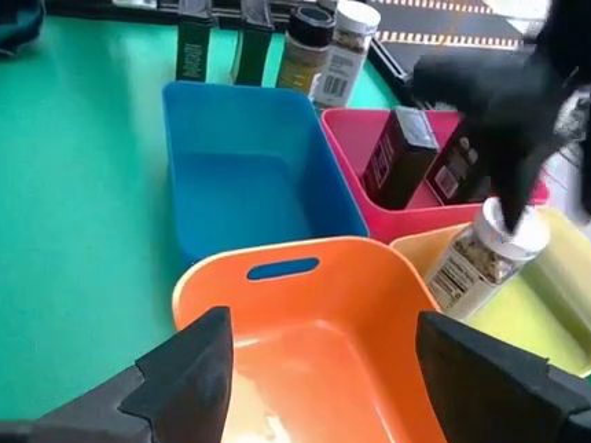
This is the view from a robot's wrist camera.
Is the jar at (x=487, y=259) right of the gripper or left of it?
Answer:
I'd say right.
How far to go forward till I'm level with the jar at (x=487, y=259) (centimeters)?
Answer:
Approx. 16.1 cm.
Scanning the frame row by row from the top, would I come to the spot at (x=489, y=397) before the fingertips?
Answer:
No.
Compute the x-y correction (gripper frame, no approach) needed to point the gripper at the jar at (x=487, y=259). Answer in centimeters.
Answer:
Move 11.2 cm right and 4.6 cm down.
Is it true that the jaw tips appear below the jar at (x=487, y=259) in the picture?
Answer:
Yes.
